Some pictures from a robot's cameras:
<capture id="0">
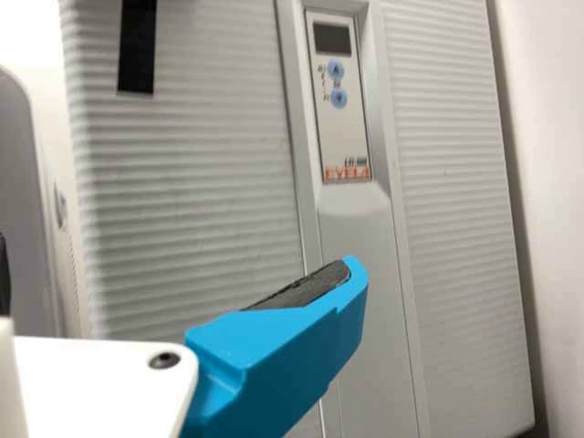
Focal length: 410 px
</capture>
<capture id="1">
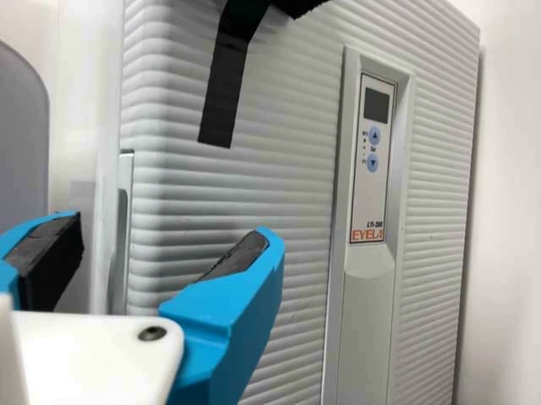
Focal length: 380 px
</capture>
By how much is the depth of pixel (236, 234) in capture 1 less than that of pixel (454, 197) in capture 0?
10.1 cm.
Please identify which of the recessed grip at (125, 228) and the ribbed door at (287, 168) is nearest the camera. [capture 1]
The recessed grip.
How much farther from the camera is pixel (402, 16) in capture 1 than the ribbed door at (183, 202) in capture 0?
3.9 cm.
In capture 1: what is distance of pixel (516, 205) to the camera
Around 33.3 cm.
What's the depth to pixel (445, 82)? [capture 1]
Around 31.1 cm.
